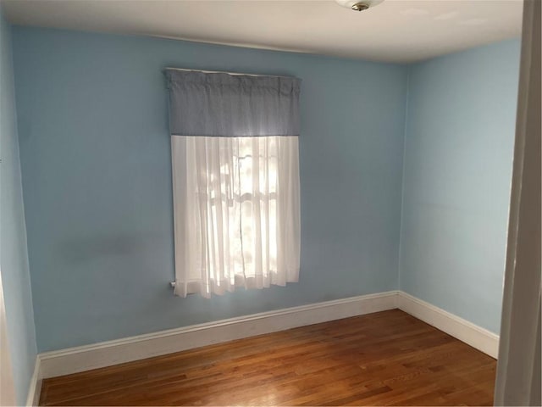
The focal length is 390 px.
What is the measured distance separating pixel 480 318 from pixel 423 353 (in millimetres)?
521

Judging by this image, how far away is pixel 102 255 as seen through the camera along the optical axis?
267 cm

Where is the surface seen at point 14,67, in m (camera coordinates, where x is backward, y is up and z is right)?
(-2.36, 0.82, -1.55)

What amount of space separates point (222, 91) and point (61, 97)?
1039 mm

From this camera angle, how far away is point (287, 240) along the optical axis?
312 centimetres

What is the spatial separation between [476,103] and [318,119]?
3.89ft

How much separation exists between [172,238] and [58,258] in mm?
741

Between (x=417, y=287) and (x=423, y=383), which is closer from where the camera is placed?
(x=423, y=383)

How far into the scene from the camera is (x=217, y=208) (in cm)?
284

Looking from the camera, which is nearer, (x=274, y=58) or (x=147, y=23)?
(x=147, y=23)

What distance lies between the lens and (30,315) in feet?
8.00

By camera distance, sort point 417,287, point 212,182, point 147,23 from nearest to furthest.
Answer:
point 147,23
point 212,182
point 417,287

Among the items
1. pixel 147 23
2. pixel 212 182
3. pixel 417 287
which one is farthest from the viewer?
pixel 417 287

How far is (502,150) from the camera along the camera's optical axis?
9.07ft

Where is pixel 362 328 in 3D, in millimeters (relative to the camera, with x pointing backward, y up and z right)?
(-3363, -1075, 784)

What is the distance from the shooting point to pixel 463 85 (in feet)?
9.91

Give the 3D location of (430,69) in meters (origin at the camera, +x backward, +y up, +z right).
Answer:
(-3.31, 1.13, 1.35)

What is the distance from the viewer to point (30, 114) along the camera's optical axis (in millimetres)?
2416

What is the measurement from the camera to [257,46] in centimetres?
289

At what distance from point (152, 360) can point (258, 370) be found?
0.79 meters

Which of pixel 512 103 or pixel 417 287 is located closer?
pixel 512 103

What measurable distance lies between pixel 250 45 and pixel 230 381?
2.35 metres

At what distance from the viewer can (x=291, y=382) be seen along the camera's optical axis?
256 cm
